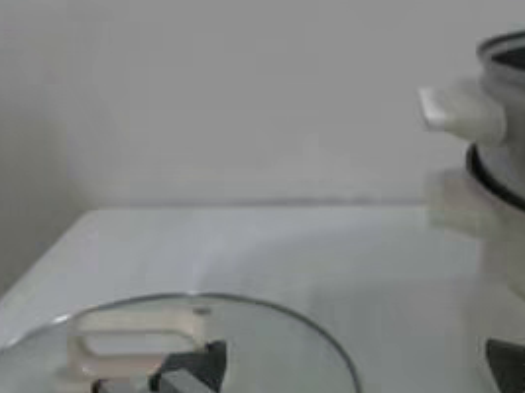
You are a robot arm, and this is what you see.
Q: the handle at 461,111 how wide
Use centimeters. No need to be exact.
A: 5 cm.
